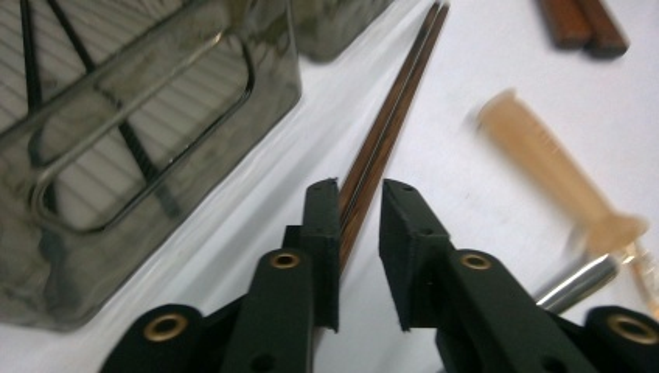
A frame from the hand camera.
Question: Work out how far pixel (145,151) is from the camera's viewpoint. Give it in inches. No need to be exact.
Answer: 7 in or so.

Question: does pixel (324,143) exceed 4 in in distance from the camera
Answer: Yep

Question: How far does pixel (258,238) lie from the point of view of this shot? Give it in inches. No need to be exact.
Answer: That's 6 in.

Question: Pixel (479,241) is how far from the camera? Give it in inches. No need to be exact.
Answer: It's 5 in away.

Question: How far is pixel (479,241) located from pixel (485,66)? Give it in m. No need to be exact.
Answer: About 0.11 m.

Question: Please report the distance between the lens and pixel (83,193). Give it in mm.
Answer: 155 mm from the camera.

